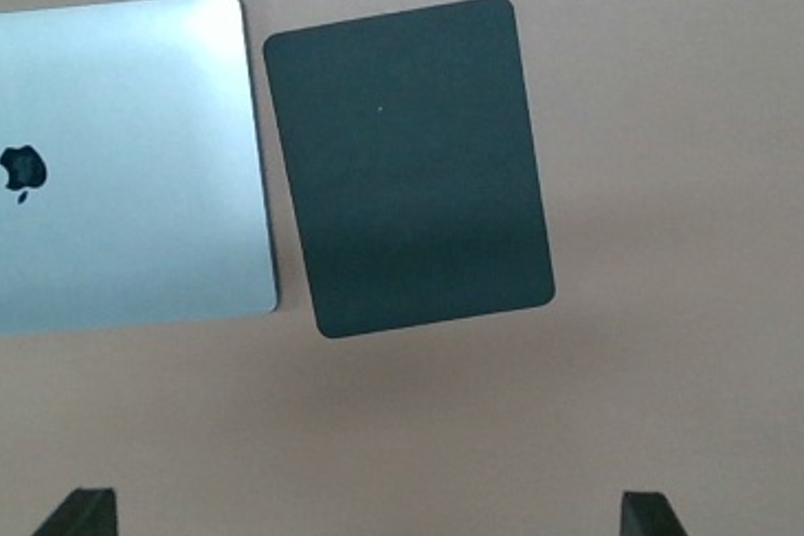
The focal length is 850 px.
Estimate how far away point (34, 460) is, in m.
0.597
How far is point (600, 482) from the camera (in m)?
0.599
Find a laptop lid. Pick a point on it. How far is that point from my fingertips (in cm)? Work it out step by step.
Where the fingertips would meet: pixel (370, 511), depth ≈ 16.4 cm
Laptop lid: pixel (18, 170), depth ≈ 55.2 cm
Ahead = object depth - fingertip depth = 55.2 - 16.4 = 38.8 cm
Right of the fingertips ≈ -25.4 cm
Down from the fingertips ≈ -7.5 cm
Total distance = √(ahead² + right² + down²) = √(38.8² + (-25.4)² + (-7.5)²) = 47.0 cm
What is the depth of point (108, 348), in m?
0.583
